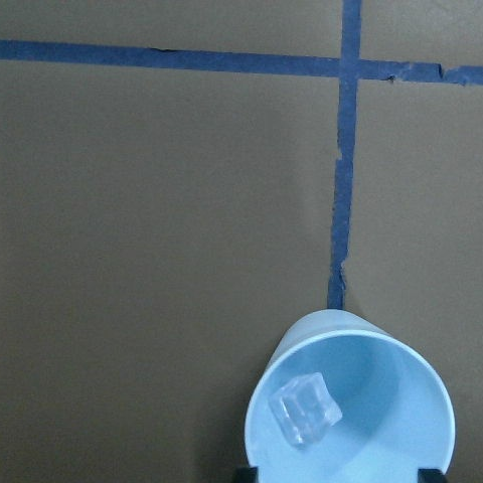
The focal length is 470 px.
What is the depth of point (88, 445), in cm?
25.2
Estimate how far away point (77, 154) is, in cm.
24.1
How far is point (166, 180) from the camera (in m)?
0.243
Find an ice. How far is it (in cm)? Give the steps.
Position in the image: (304, 410)
Edges: (290, 381), (321, 439)
Apparent size = sqrt((321 - 290)^2 + (439 - 381)^2) = 66 px
True size: about 3.2 cm
Distance from the camera = focal length * true size / apparent size = 470 * 3.2 / 66 = 22.8 cm
